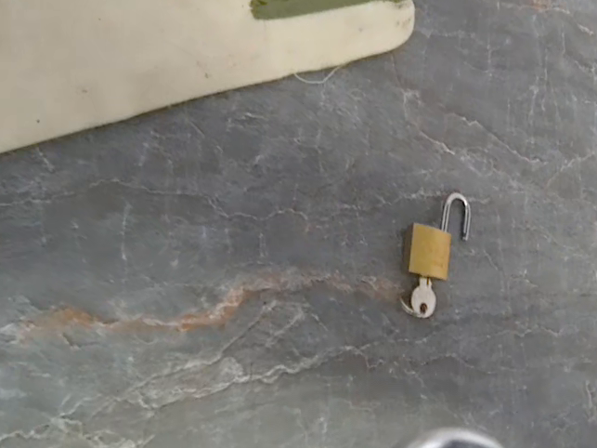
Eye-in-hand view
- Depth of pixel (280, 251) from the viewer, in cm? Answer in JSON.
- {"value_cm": 30.4}
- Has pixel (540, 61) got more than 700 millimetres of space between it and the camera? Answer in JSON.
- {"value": false}
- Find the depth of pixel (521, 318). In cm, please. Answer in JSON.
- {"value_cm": 34.5}
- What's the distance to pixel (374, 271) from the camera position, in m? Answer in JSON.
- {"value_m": 0.318}
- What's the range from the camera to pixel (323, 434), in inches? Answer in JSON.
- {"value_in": 11.7}
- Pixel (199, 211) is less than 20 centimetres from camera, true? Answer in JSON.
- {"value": false}
